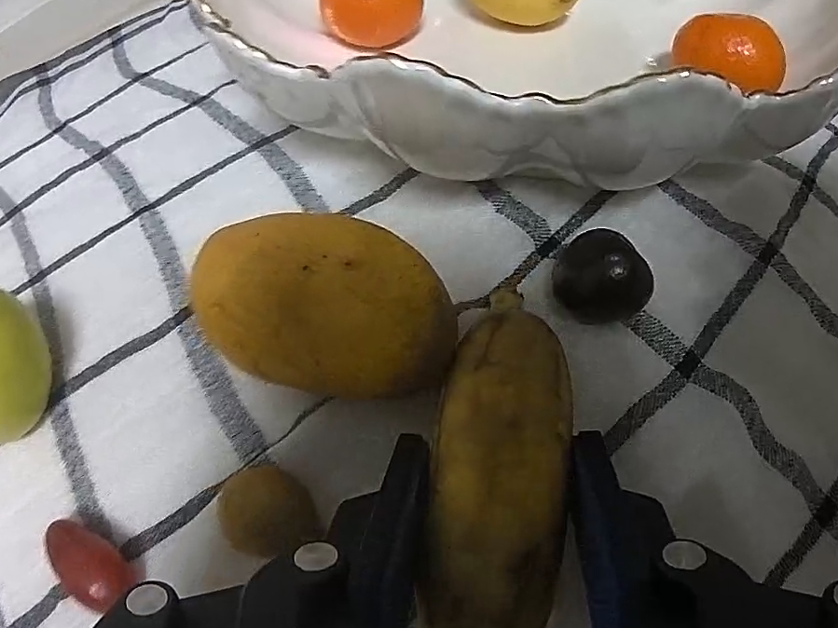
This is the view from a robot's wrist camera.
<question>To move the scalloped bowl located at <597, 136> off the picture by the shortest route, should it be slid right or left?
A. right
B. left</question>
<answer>A.</answer>
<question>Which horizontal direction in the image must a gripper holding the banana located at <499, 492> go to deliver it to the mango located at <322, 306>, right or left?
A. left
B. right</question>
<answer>A.</answer>
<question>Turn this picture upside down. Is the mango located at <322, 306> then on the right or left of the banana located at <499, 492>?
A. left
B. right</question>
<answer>B.</answer>
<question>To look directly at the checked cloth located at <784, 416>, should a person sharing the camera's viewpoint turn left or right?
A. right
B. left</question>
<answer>A.</answer>
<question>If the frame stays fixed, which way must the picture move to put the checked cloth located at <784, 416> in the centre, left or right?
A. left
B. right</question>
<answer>A.</answer>
